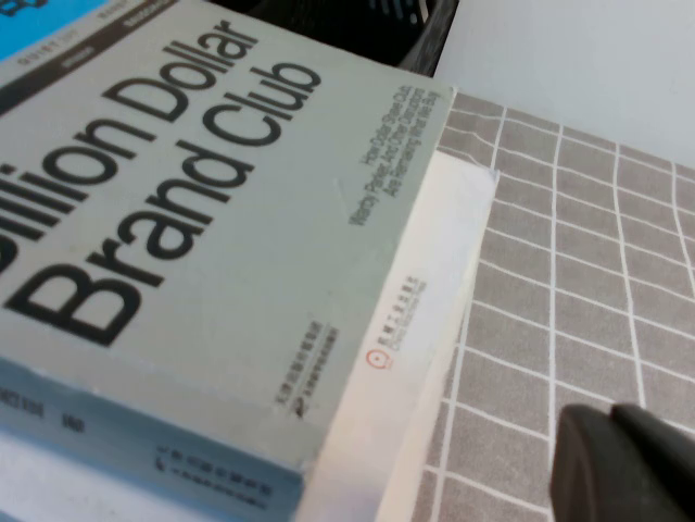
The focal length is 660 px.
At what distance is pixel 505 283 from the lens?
38.4 centimetres

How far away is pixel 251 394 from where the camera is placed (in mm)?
125

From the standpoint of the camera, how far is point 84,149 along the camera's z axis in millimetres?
167

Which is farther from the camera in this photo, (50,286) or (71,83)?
(71,83)

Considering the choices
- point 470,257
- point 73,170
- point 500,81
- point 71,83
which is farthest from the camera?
point 500,81

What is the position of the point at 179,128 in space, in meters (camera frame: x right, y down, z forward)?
(-0.046, -0.041, 0.183)

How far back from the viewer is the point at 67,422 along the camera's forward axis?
127 mm

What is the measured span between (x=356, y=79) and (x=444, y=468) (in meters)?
0.161

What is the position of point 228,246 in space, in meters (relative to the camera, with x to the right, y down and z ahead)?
(-0.027, -0.007, 0.153)

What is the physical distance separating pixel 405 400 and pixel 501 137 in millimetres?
399

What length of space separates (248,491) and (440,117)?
0.143 metres

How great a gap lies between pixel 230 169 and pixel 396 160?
51 mm

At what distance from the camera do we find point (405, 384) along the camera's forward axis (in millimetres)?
164

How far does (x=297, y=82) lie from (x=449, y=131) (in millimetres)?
309

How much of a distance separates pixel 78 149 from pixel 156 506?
0.090m

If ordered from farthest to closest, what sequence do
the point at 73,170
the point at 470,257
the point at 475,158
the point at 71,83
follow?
the point at 475,158
the point at 470,257
the point at 71,83
the point at 73,170

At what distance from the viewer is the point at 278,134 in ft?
0.633

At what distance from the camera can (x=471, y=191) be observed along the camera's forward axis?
237mm

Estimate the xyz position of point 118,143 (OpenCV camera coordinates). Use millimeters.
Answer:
(-59, -35, 172)

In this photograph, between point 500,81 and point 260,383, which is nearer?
point 260,383

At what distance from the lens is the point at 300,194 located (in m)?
0.174

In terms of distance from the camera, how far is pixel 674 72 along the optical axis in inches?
20.15

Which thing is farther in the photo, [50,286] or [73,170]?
[73,170]
